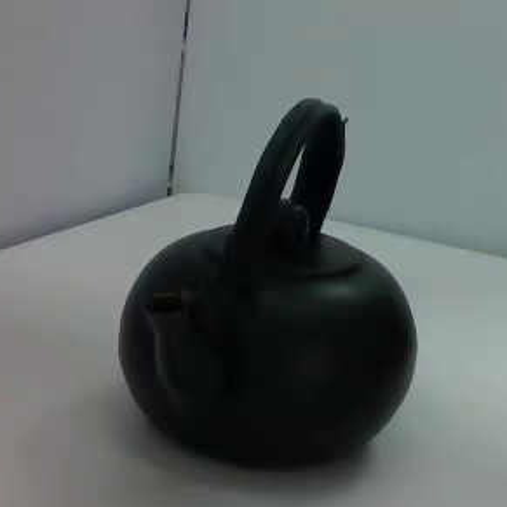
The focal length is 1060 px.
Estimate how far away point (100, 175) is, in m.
0.83
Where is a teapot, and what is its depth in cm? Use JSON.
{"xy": [270, 344], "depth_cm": 42.3}
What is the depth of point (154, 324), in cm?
37.7
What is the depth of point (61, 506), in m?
0.41
